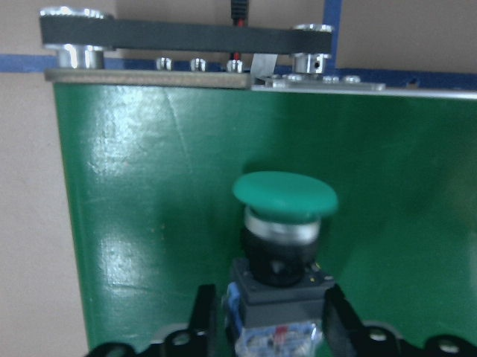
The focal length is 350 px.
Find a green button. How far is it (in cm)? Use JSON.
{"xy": [282, 197], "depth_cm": 13.6}
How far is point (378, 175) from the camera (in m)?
0.151
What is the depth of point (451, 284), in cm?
17.0
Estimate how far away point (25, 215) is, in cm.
22.4
